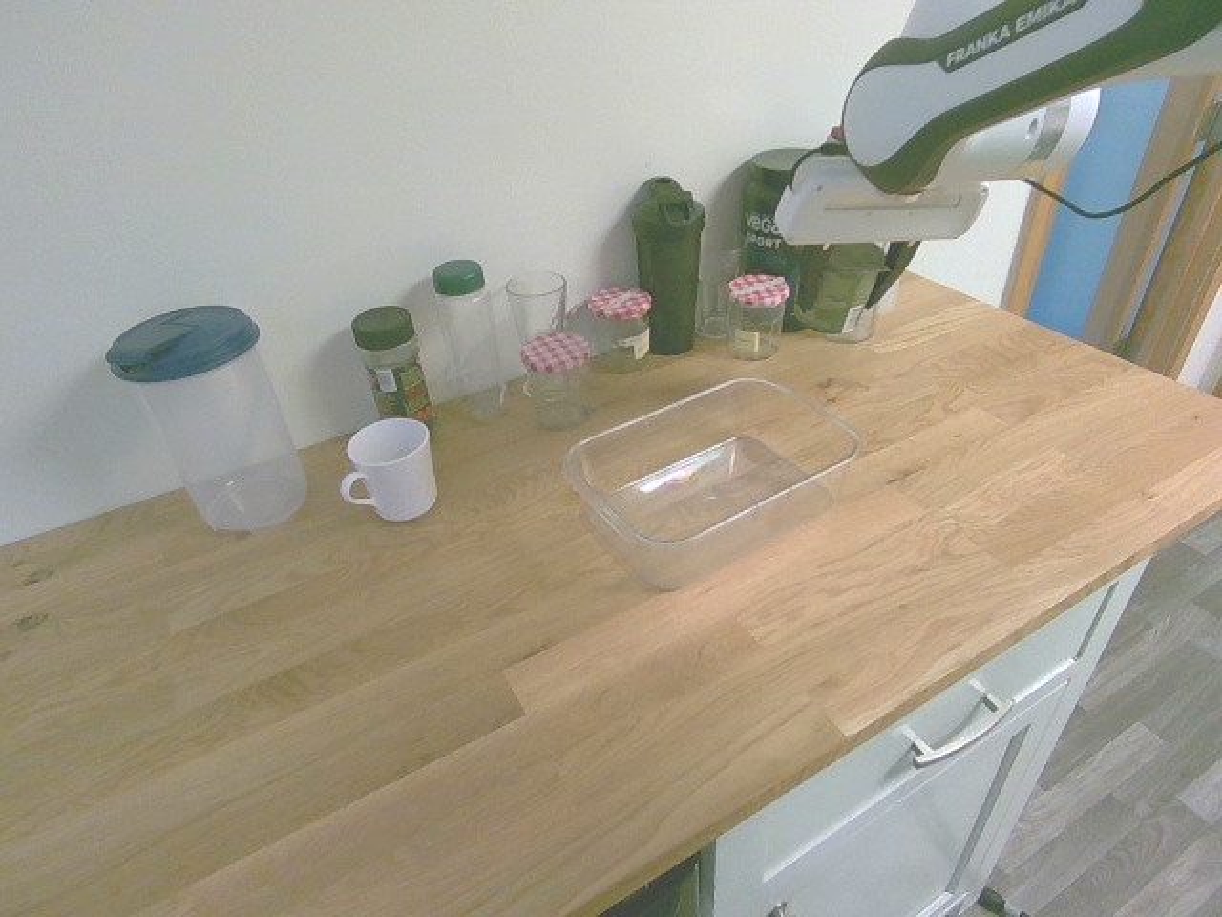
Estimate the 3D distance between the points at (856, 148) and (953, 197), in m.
0.232
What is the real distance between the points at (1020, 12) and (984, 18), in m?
0.026
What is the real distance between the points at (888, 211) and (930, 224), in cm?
5.4
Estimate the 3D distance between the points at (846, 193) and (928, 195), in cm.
8.6
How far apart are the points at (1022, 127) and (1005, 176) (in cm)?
4.4
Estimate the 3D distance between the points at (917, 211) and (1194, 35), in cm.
35.4
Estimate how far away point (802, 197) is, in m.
0.666
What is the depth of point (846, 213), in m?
0.690
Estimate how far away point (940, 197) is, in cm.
69.8
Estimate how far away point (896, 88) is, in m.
0.487
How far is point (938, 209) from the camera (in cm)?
70.6
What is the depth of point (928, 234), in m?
0.729
